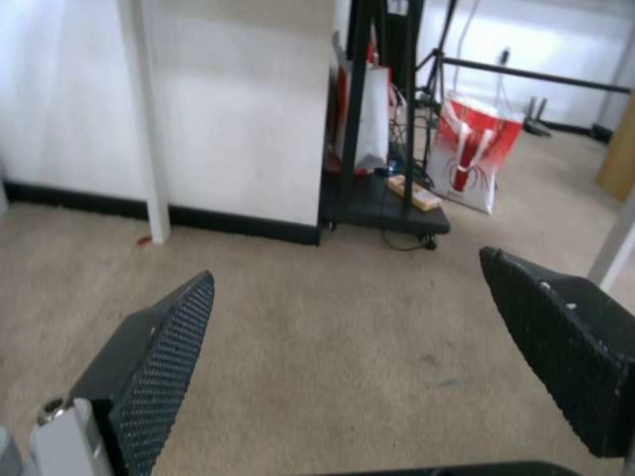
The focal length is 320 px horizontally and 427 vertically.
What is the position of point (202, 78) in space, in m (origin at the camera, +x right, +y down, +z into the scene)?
(-0.292, -0.312, 0.797)

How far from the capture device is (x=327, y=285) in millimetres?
840

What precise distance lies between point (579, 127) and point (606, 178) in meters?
1.407

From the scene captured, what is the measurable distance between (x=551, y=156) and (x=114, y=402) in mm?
2730

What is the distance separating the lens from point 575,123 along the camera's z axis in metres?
2.906

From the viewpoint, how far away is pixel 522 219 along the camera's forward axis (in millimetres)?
1331

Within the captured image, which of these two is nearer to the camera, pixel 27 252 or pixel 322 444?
pixel 322 444

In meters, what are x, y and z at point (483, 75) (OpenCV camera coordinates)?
(1.418, -1.101, 2.768)

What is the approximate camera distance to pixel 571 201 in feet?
5.188

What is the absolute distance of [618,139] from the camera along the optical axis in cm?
179.1

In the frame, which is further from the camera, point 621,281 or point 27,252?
point 621,281

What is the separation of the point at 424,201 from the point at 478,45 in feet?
7.310

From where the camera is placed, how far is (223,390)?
0.582 m

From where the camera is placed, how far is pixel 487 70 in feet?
8.193

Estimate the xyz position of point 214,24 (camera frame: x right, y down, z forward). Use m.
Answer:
(-0.248, -0.391, 0.753)

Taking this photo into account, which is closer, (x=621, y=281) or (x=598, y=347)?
(x=598, y=347)

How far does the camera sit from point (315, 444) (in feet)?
1.742

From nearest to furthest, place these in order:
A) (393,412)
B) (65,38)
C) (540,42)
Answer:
(393,412)
(65,38)
(540,42)

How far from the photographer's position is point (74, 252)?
806mm

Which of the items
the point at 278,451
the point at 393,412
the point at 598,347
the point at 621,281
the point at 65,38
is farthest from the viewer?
the point at 621,281

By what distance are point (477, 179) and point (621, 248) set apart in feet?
1.670

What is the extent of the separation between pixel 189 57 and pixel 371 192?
0.629 meters

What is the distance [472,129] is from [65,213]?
1.393 m
